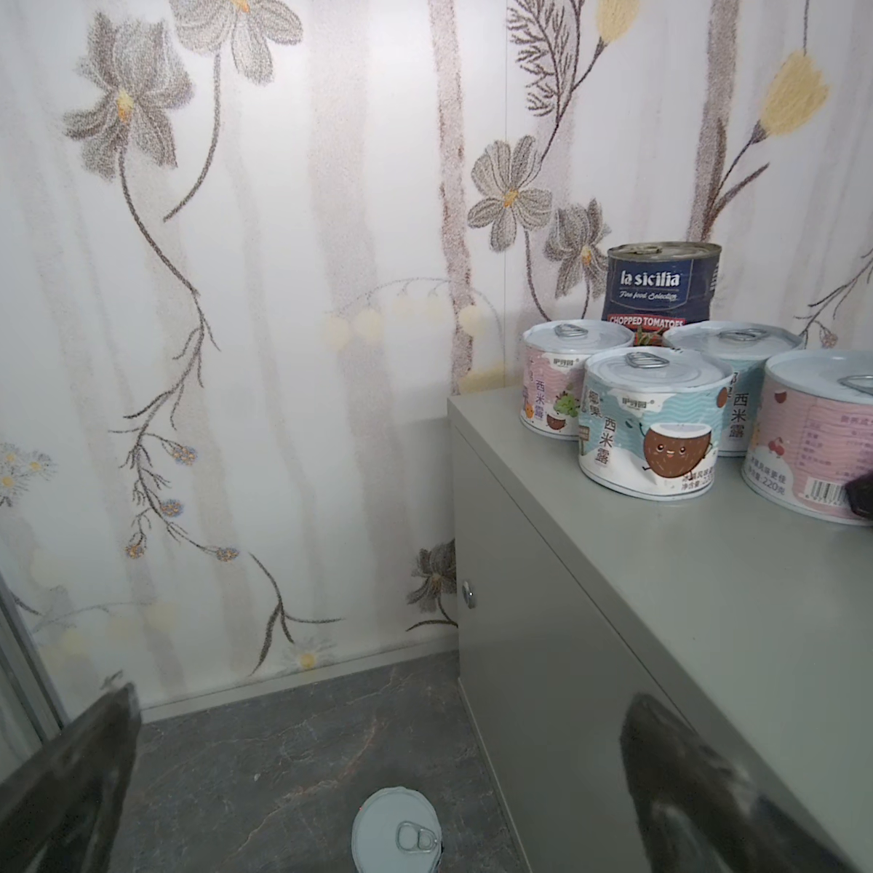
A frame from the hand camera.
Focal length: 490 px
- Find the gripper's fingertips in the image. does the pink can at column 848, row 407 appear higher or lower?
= higher
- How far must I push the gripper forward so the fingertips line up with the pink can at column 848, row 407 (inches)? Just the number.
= 6
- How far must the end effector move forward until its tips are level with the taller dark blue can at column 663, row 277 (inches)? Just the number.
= 11
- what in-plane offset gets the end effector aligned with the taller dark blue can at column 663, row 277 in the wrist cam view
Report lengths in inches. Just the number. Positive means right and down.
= (8, -1)
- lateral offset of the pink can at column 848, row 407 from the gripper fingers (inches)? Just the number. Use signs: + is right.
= 9
